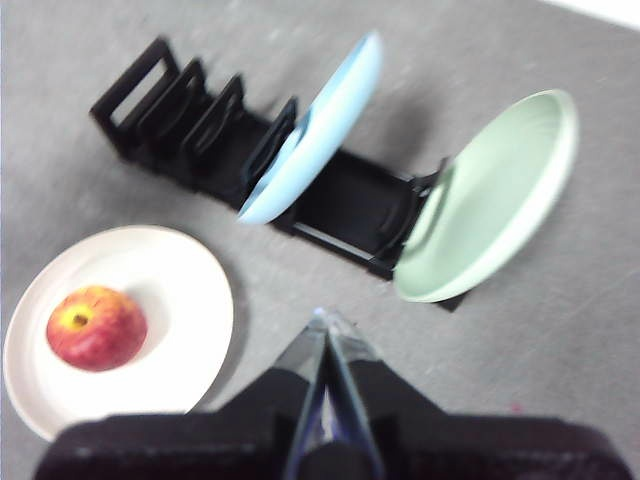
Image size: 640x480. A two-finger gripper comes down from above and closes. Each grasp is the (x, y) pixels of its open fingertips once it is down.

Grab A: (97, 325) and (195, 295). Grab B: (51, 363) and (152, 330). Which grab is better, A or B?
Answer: B

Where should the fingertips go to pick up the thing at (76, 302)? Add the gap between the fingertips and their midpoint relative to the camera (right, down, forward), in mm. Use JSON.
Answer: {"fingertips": [[67, 379], [133, 285]], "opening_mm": 90, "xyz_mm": [-194, 79, 389]}

